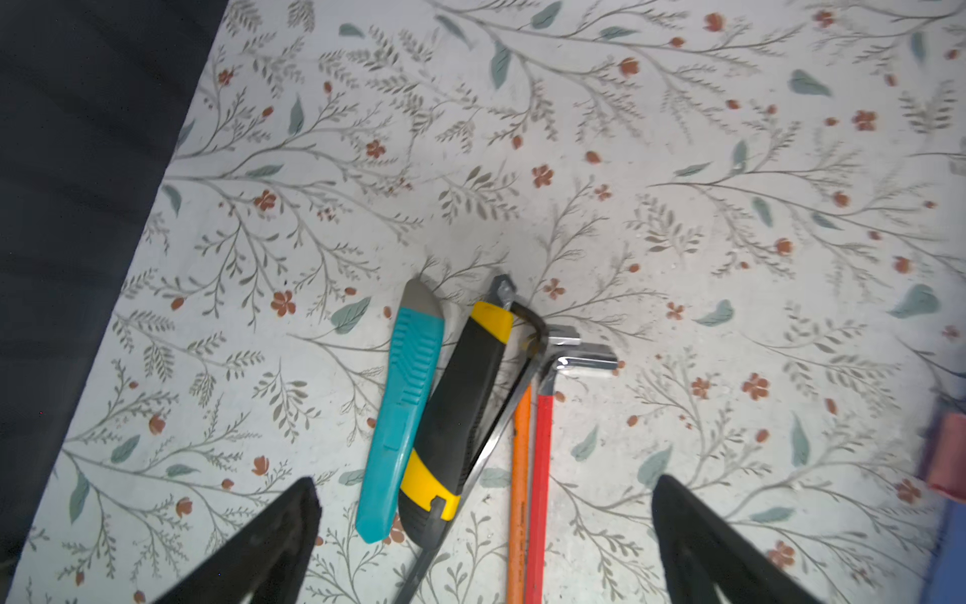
<question>Find x, y, z, in millimeters, such that the teal cutter is at the fingertip point plus (x, y, z) along the camera axes x right, y down, z forward.</question>
<answer>(-43, -31, 133)</answer>
<question>If the gripper's fingertips are the origin and the axes are the camera's (x right, y down, z forward), what are the handle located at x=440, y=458's coordinates in millimeters?</question>
<answer>(-26, 40, 117)</answer>
